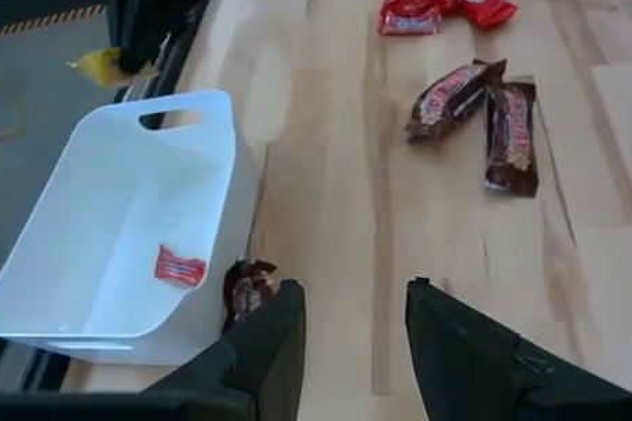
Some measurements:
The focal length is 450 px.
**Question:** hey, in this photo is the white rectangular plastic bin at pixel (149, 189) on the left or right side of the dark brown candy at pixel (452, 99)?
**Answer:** left

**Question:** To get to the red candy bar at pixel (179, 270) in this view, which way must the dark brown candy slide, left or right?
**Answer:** left

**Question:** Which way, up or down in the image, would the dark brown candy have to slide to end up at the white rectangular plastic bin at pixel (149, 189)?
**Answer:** down

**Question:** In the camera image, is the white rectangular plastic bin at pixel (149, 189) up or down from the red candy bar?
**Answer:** up

